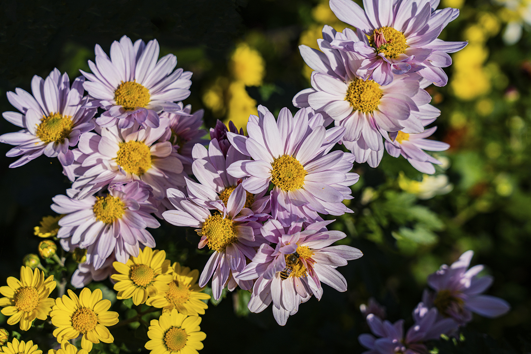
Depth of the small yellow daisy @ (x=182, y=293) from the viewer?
213 mm
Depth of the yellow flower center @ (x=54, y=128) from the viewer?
217 mm
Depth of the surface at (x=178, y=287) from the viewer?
214 mm
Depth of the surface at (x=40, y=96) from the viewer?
227 mm
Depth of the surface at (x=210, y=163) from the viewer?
208 mm
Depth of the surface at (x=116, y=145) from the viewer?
220 mm
